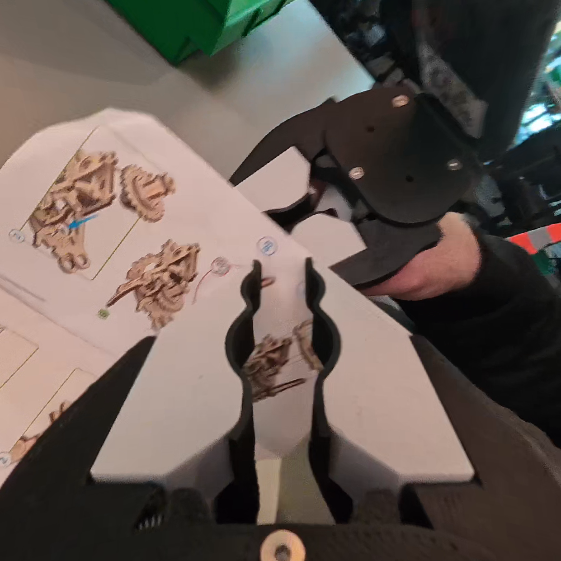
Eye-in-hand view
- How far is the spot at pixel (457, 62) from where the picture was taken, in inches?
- It's roughly 5.0 inches from the lens.
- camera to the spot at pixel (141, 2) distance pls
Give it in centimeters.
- Its depth is about 24.0 centimeters.
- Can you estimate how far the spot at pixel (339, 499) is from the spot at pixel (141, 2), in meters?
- It's about 0.319 meters.
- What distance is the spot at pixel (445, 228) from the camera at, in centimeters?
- Its depth is about 20.3 centimeters.
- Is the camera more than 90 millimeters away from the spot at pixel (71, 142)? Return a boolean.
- True
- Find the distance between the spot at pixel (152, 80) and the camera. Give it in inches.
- Its depth is about 9.7 inches.
